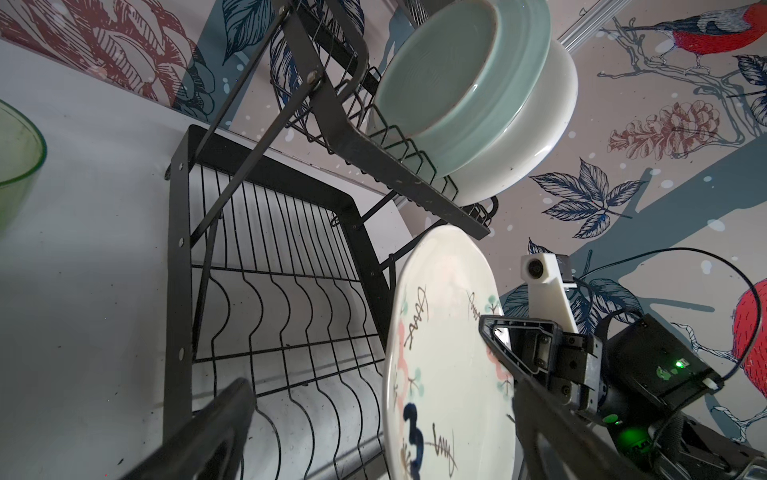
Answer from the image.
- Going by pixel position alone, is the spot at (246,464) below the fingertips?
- yes
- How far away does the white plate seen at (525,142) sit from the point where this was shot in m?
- 0.225m
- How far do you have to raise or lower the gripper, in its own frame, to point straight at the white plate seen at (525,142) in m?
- 0.051m up
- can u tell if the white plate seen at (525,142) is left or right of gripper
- right
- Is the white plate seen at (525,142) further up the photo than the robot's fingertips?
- yes
